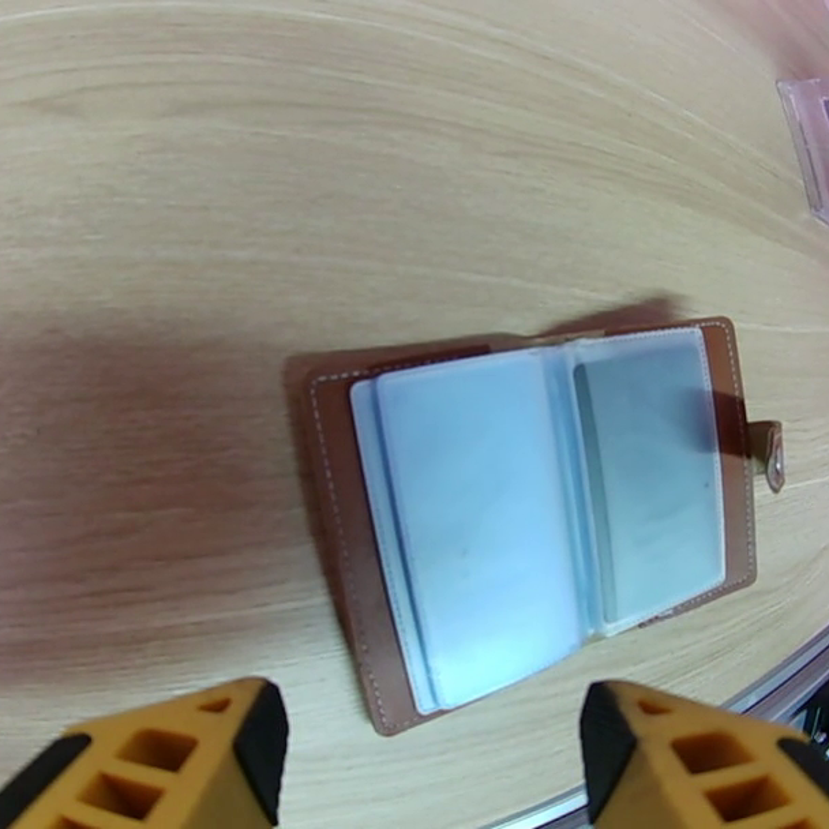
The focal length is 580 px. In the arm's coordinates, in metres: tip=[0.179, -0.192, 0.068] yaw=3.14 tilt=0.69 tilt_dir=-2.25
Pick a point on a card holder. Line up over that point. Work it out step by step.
Card holder: pixel (401, 623)
Going straight down, the gripper lands at: (325, 614)
Offset right in the picture ≈ 0.018 m
Offset up in the picture ≈ -0.002 m
Picture right, in the arm's axes = (cos(yaw), sin(yaw)) = (cos(3.14), sin(3.14)) = (-1.000, 0.002)
Picture up, in the arm's axes = (-sin(yaw), cos(yaw)) = (-0.002, -1.000)
Move = offset right × picture right + offset up × picture up = 0.018 × (-1.000, 0.002) + (-0.002) × (-0.002, -1.000) = (-0.018, 0.002) m
Goal = tip + move = (0.179, -0.192) + (-0.018, 0.002) = (0.161, -0.190) m
Distance to move = √((-0.018)² + 0.002²) = 0.018 m
Already lined up (within 0.02 m)? 0.018 < 0.02, so yes
